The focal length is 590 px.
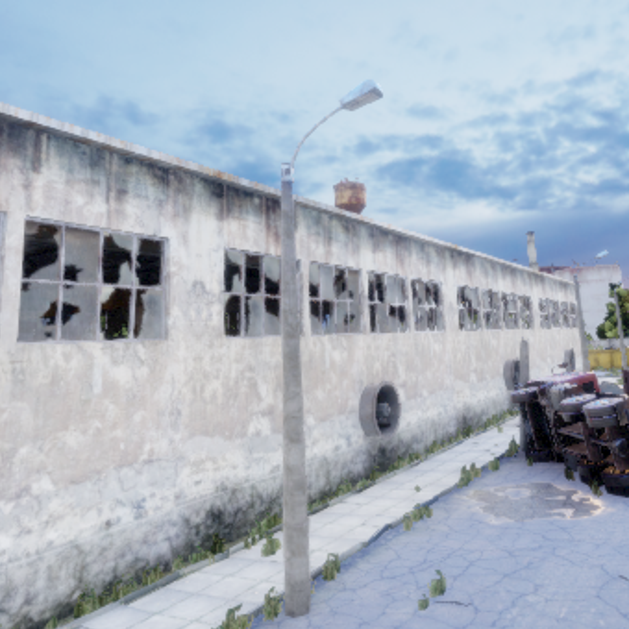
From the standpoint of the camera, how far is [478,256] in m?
35.0

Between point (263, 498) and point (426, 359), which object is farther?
point (426, 359)

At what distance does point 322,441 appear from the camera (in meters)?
21.2

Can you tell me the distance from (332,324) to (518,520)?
13.4 meters

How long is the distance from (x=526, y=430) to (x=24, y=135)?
70.2ft

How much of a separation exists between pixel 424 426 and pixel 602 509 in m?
11.5

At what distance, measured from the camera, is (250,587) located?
14132mm

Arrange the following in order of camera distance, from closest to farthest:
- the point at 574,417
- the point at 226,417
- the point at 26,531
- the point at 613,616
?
the point at 613,616 → the point at 26,531 → the point at 226,417 → the point at 574,417

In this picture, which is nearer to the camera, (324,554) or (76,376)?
(76,376)

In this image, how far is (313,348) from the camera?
21052mm

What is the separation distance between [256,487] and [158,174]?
364 inches

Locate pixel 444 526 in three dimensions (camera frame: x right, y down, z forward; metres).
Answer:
(3.66, 5.65, 16.74)

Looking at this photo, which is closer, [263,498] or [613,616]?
[613,616]

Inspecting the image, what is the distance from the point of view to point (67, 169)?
45.6 feet

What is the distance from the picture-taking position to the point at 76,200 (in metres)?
14.1

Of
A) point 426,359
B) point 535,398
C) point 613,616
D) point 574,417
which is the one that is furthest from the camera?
point 426,359

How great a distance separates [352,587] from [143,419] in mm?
6135

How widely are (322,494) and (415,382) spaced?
8.10 m

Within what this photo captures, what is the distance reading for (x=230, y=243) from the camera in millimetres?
17983

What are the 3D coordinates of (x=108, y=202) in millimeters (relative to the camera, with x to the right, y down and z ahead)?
(-4773, -2743, 14710)

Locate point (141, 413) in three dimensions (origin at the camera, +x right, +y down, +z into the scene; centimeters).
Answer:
(-393, 220, 1532)

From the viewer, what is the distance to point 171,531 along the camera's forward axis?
15.9m

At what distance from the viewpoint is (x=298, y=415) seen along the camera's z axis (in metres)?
12.6
